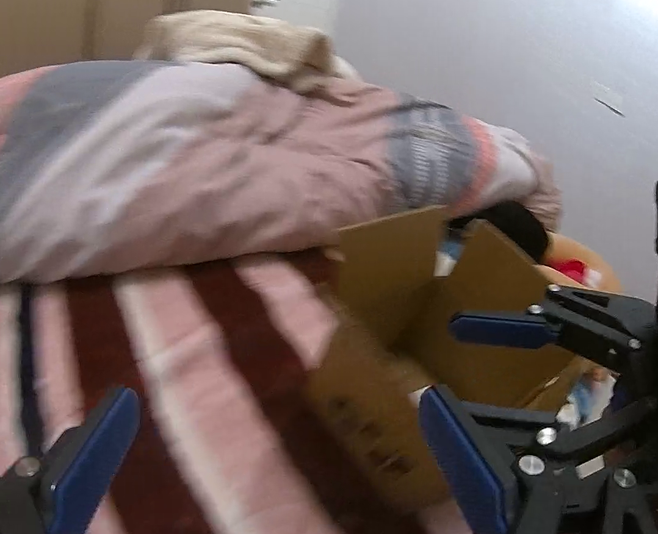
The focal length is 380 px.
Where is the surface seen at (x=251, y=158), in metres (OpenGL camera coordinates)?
(-0.104, 0.151, -0.494)

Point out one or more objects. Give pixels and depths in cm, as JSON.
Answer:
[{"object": "striped bedspread", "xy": [190, 358], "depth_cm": 33.2}, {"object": "bunched quilt", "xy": [158, 175], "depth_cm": 40.7}, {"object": "beige blanket", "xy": [244, 41], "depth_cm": 66.3}]

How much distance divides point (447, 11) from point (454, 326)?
2.47 meters

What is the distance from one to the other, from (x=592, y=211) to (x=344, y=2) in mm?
2373

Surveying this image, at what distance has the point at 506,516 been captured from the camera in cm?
6.2

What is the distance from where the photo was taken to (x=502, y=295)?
1.028 ft

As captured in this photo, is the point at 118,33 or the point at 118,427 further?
the point at 118,33

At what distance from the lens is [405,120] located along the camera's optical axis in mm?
739

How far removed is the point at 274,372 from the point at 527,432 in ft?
0.87

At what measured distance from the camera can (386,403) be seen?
0.25 m

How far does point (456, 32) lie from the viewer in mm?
1895

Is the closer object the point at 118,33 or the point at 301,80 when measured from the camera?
the point at 301,80

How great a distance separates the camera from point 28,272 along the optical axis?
33.9 cm

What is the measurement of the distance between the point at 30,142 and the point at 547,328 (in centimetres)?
57.4

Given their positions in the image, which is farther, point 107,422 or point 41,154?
point 41,154

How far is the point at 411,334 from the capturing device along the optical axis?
0.40 metres

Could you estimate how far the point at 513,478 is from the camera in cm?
7.1

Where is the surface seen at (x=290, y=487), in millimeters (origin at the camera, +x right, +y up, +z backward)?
(-27, -179, -265)
